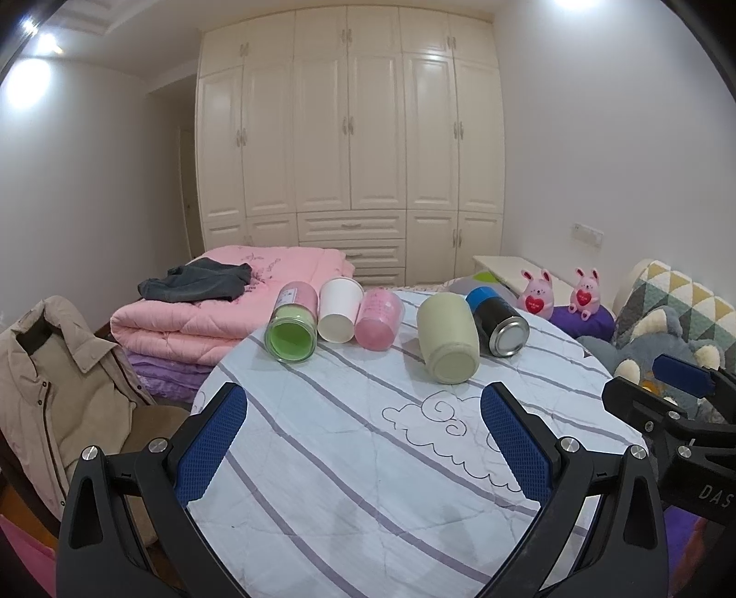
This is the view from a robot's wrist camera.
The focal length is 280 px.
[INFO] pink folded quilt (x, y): x=207, y=326
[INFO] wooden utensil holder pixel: Wooden utensil holder not visible
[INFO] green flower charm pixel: Not visible
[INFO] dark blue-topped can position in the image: x=498, y=321
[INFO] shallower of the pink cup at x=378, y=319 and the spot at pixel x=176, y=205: The pink cup at x=378, y=319
